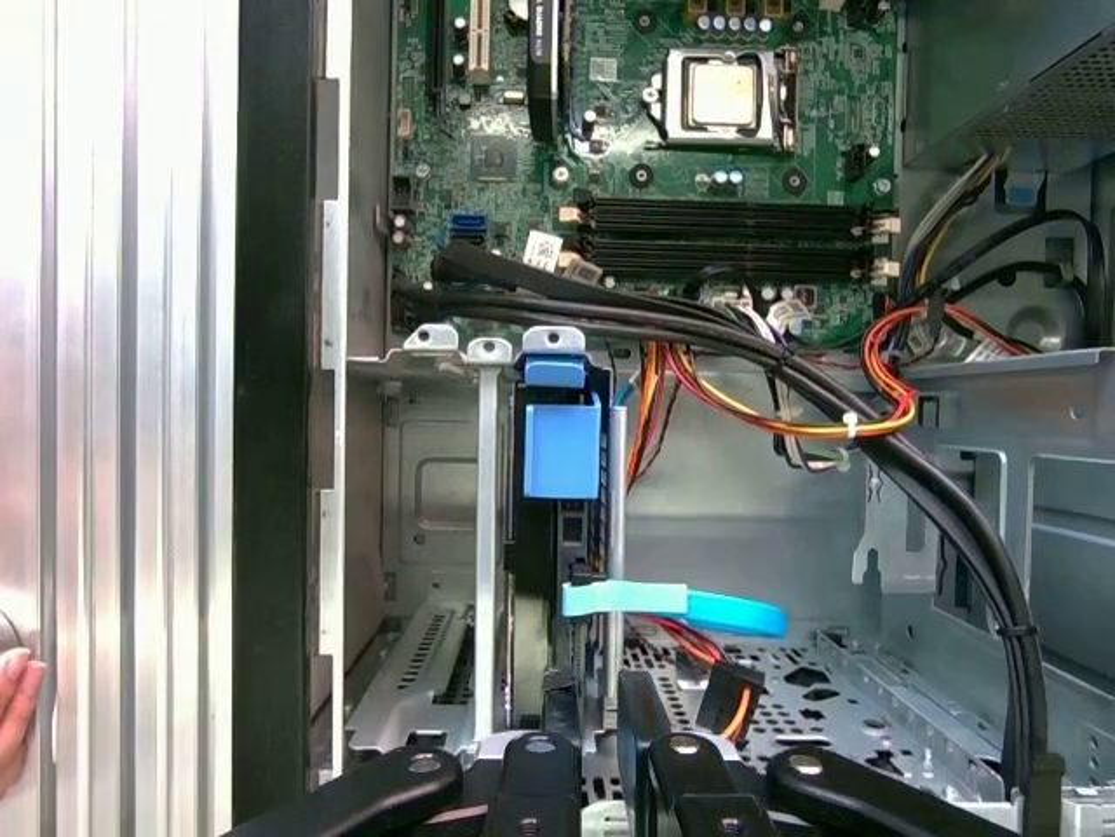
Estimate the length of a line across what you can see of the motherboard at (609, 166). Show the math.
Actual size ≈ 24.3 cm
Opposite edges: (394, 161), (892, 173)
Size in pixels = √((892 - 394)² + (173 - 161)²) = 498 px
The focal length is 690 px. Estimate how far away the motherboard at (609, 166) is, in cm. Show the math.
Depth = focal length · actual size / size in pixels = 690 · 24.3 / 498 = 33.7 cm
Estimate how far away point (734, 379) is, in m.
0.349
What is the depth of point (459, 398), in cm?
34.5
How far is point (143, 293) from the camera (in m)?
0.344
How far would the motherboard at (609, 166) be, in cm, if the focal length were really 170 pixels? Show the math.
Depth = focal length · actual size / size in pixels = 170 · 24.3 / 498 = 8.3 cm
